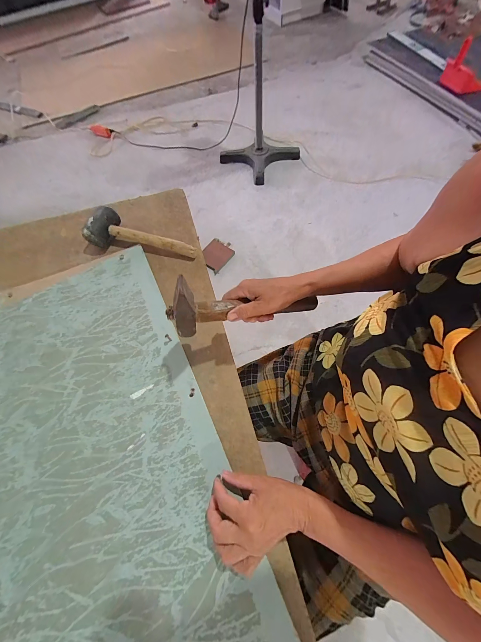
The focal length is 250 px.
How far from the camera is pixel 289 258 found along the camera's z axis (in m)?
1.22

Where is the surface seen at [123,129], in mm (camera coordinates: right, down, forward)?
(-775, -1266, 1629)

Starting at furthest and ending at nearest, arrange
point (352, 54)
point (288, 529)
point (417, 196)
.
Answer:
point (352, 54)
point (417, 196)
point (288, 529)

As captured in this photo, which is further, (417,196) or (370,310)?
(417,196)

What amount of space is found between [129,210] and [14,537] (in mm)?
642

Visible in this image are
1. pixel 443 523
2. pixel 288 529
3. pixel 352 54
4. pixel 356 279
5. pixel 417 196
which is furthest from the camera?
pixel 352 54

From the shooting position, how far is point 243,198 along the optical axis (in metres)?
1.38

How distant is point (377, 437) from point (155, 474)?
12.23 inches

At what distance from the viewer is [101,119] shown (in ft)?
5.56

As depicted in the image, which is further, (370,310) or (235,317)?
(235,317)

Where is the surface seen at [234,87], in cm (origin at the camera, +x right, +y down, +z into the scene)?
(-4.5, -182.0, 192.2)

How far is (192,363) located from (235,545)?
26.0 centimetres

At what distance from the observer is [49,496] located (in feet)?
1.15

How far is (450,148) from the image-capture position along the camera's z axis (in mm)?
1314

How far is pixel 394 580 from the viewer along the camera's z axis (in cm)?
26.7

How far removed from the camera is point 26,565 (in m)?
0.32

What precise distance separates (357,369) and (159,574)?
358 millimetres

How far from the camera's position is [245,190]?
1403 mm

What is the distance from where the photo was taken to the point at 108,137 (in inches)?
62.94

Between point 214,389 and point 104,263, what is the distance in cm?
36.6

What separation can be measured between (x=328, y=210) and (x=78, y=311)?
1.26 meters

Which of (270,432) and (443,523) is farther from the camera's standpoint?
(270,432)

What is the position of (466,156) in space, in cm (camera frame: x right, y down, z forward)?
(117.1, -85.1, 127.6)
